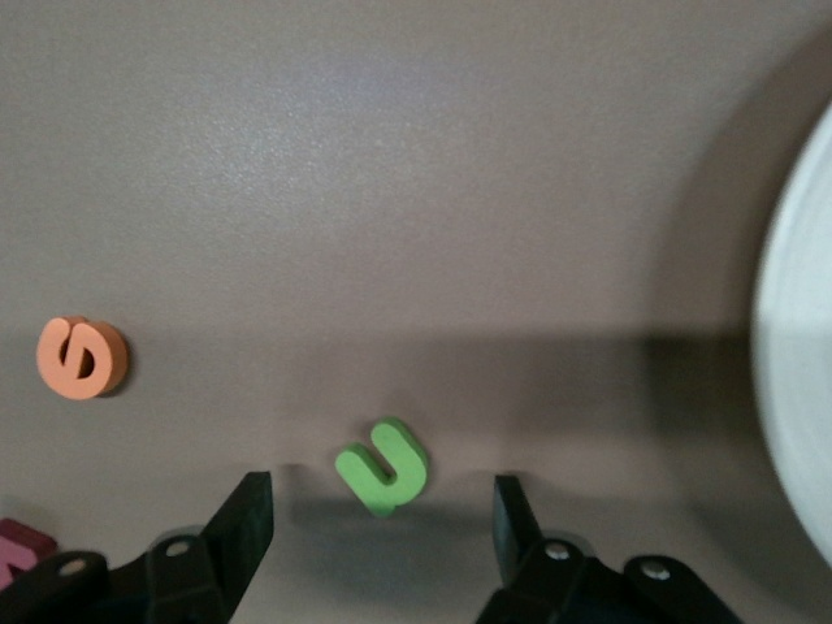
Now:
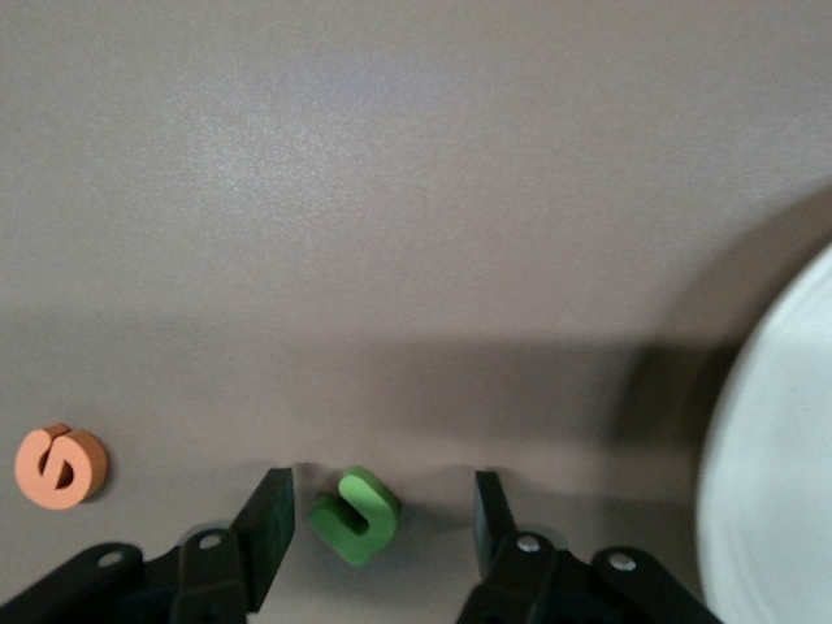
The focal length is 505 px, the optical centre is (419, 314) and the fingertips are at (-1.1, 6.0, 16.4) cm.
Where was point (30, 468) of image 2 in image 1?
[51, 356]
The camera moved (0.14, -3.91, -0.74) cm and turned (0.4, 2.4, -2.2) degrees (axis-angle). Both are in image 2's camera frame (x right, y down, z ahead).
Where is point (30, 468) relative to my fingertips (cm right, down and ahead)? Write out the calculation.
In image 1: (51, 356)
Lens distortion: small
With the camera's turn undone = (51, 356) rotated by (-0.4, -2.4, 2.2) degrees = (16, 346)
Disparity in y = 346 - 468 = -122 px
Pixels from centre = 346 - 314 = 32 px
Depth = (focal length · move down - pixels from centre · move ahead) / disparity = (505 · (-3.91) - 32 · (-0.74)) / (-122) = (-1974.55 - (-23.68)) / (-122) = -1950.87 / (-122) = 16.0 cm
Right of the camera ≈ -12.5 cm
Down from the camera ≈ 5.0 cm
From the fingertips = (right, down, depth) - fingertips = (-12.5, 5.0, 16.0) - (-1.1, 6.0, 16.4) = (-11.4, -1.0, -0.4) cm
Between the fingers? no
